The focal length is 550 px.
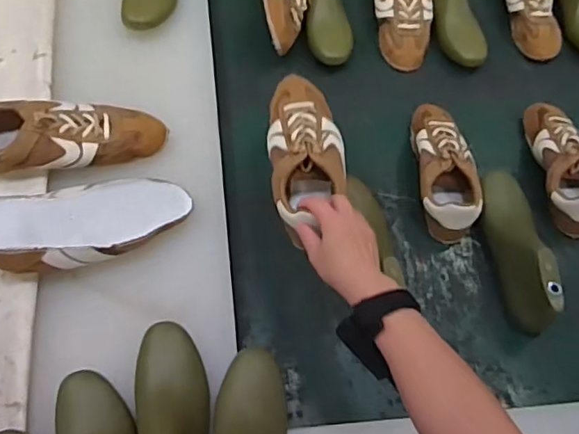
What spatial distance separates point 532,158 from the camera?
2.848 ft

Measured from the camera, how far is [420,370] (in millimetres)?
466

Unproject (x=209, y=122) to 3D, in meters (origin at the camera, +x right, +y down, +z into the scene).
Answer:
(-0.115, -0.135, 0.785)

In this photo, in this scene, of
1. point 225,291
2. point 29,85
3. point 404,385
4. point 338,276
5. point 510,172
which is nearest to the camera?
point 404,385

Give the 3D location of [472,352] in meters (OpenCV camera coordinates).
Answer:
(0.235, 0.176, 0.721)

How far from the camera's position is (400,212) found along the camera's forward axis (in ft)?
2.636

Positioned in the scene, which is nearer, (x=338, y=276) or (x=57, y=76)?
(x=338, y=276)

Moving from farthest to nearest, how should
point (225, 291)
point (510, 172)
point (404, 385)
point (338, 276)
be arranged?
point (510, 172), point (225, 291), point (338, 276), point (404, 385)

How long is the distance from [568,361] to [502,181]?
26.4 cm

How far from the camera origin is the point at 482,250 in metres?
0.789

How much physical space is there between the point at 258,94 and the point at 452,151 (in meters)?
0.313

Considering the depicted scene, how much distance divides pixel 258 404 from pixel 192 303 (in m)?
0.147

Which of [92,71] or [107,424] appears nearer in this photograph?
[107,424]

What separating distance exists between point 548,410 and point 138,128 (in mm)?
634

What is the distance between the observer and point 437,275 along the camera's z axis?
0.762 metres

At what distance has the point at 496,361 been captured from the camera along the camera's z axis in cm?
72.3

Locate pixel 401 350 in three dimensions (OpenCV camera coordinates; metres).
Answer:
(0.098, 0.118, 0.486)

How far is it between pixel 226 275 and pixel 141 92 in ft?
1.004

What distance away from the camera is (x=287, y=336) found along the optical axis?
701 millimetres

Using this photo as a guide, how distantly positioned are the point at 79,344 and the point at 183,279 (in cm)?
13.8

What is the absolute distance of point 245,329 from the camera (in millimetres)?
703

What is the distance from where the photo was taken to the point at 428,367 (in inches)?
18.25

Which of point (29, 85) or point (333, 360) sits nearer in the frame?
point (333, 360)
